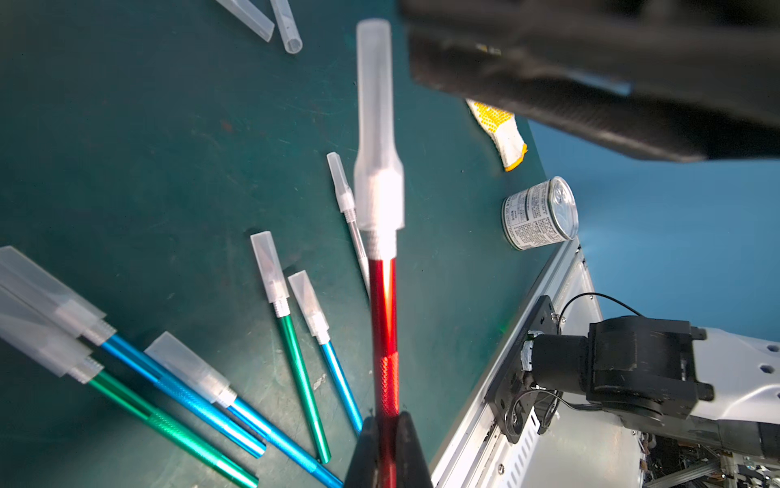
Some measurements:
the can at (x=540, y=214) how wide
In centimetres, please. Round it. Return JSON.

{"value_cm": 9}

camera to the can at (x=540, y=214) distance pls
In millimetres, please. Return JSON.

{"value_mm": 324}

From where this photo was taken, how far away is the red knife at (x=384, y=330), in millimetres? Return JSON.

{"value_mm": 76}

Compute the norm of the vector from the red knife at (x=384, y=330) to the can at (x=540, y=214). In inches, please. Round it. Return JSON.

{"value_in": 12}

